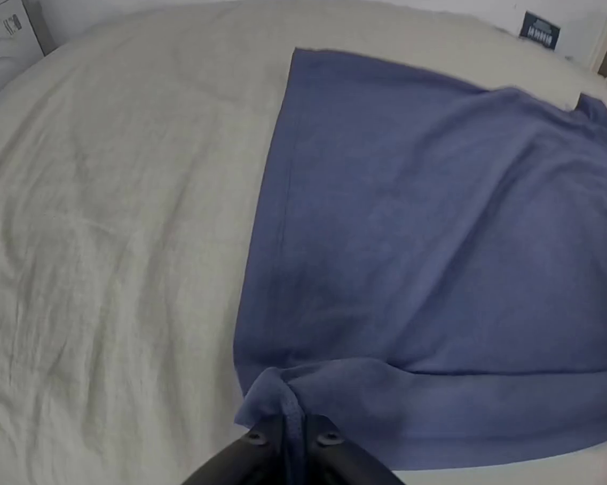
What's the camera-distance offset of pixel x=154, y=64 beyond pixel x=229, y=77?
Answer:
~0.049m.
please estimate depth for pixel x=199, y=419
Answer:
~0.125m.
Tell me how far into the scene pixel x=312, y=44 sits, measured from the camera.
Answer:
~0.391m.
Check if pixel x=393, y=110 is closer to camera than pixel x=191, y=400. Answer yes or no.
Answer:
No.
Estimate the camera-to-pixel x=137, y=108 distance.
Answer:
~0.295m.
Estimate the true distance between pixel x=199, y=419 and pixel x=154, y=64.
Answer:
~0.467m.
